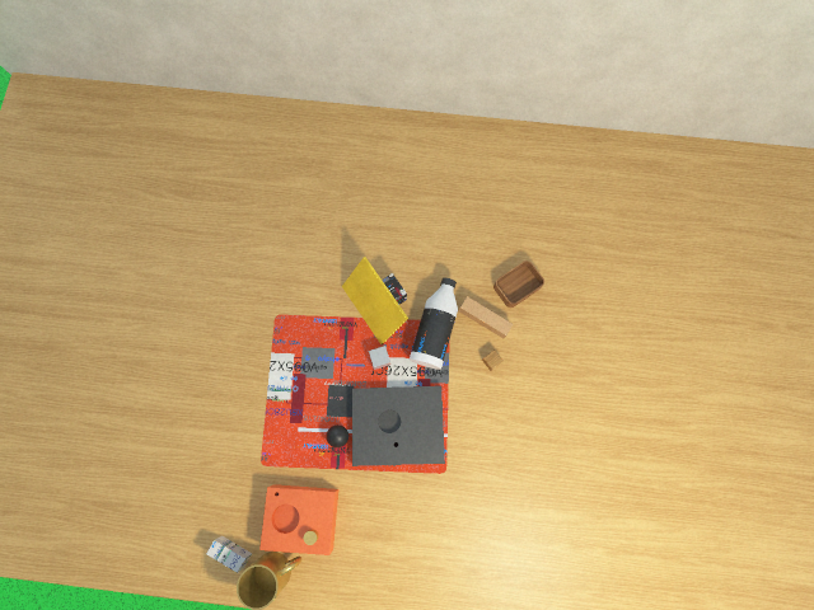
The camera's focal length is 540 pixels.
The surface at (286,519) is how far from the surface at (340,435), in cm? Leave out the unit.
17.7
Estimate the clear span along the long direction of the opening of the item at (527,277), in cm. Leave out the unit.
8.2
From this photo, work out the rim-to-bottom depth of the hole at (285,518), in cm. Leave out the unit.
1.9
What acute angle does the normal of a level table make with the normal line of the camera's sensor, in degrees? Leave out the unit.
13
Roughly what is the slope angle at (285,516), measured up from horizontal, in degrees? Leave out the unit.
0
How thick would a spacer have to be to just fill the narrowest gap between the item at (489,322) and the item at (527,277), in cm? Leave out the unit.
3.4
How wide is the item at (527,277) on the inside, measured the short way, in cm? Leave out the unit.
5.8
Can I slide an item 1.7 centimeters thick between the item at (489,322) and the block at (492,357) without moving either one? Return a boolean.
true
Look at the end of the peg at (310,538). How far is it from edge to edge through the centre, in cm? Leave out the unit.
2.3
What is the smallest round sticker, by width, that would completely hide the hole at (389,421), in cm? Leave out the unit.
4.4
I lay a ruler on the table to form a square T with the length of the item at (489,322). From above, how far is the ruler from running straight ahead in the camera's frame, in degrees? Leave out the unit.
32
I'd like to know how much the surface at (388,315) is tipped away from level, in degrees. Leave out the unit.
54
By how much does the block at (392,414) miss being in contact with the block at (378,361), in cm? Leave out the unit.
3.7
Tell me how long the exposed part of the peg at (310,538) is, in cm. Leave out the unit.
1.9
